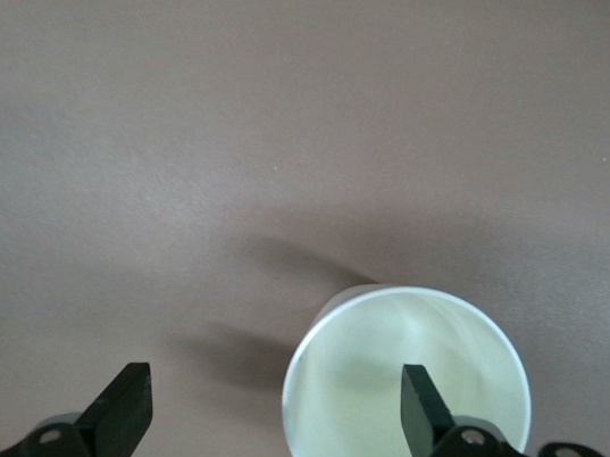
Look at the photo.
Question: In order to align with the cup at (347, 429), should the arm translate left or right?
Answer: right

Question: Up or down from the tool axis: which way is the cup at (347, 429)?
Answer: down

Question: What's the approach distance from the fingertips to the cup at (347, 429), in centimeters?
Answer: 3

